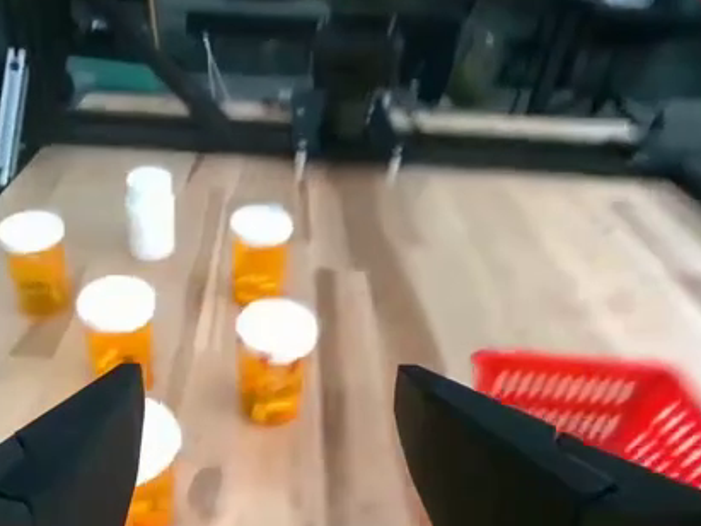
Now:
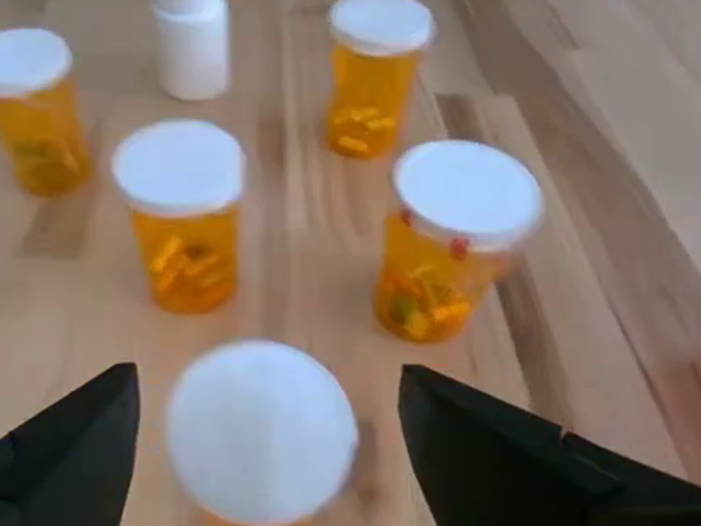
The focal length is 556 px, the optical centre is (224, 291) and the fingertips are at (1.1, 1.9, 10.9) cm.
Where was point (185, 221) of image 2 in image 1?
[115, 336]
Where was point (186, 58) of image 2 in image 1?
[144, 234]
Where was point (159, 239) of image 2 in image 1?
[101, 349]
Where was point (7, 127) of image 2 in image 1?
[16, 271]
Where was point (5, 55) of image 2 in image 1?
[23, 228]
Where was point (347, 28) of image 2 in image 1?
[237, 228]
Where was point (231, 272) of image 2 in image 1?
[146, 373]
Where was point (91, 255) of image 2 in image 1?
[60, 357]
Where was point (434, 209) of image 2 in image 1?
[253, 337]
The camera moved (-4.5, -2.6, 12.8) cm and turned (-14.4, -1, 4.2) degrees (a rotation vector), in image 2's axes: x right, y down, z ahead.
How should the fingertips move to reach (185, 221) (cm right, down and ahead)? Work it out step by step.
In image 1: (115, 336)
Lens distortion: small
With the camera's turn undone = (115, 336) rotated by (14.4, 1, -4.2) degrees = (123, 203)
Disparity in x = 123 − 185 = -62 px
Pixels from centre = 123 − 224 = -101 px
Depth = (focal length × move right − pixels from centre × move ahead) / disparity = (556 × (-4.5) − (-101) × 12.8) / (-62) = (-2502 − (-1292.8)) / (-62) = -1209.2 / (-62) = 19.5 cm
Right of the camera = (x − centre x) × depth / focal length = (185 − 224) × 19.5 / 556 = -1.4 cm
Down from the camera = (y − centre y) × depth / focal length = (221 − 291) × 19.5 / 556 = -2.5 cm
From the fingertips = (right, down, depth) − fingertips = (-1.4, -2.5, 19.5) − (1.1, 1.9, 10.9) = (-2.5, -4.4, 8.6) cm
If I closed now, would that point be between the fingertips? no
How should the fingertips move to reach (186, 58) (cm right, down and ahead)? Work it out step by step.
In image 1: (144, 234)
Lens distortion: small
With the camera's turn undone = (144, 234) rotated by (14.4, 1, -4.2) degrees = (140, 93)
Disparity in x = 140 − 186 = -46 px
Pixels from centre = 140 − 224 = -84 px
Depth = (focal length × move right − pixels from centre × move ahead) / disparity = (556 × (-4.5) − (-84) × 12.8) / (-46) = (-2502 − (-1075.2)) / (-46) = -1426.8 / (-46) = 31.0 cm
Right of the camera = (x − centre x) × depth / focal length = (186 − 224) × 31.0 / 556 = -2.1 cm
Down from the camera = (y − centre y) × depth / focal length = (58 − 291) × 31.0 / 556 = -13.0 cm
From the fingertips = (right, down, depth) − fingertips = (-2.1, -13.0, 31.0) − (1.1, 1.9, 10.9) = (-3.2, -14.9, 20.1) cm
If I closed now, would that point be between the fingertips? no
